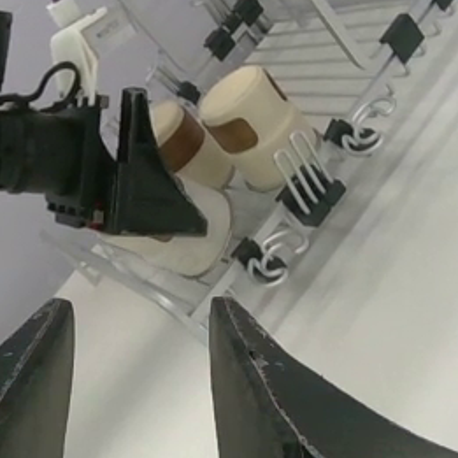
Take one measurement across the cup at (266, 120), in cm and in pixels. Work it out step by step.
Real size ≈ 6.5 cm
Endpoints: (225, 151), (291, 103)
Size in pixels = √((291 − 225)² + (151 − 103)²) = 82 px
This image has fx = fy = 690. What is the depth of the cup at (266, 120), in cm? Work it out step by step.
Depth = focal length × real size / size in pixels = 690 × 6.5 / 82 = 54.7 cm
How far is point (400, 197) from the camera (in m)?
0.543
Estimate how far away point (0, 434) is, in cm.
7.8
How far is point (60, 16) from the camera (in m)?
0.474
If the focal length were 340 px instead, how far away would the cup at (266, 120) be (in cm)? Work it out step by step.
Depth = focal length × real size / size in pixels = 340 × 6.5 / 82 = 27.0 cm
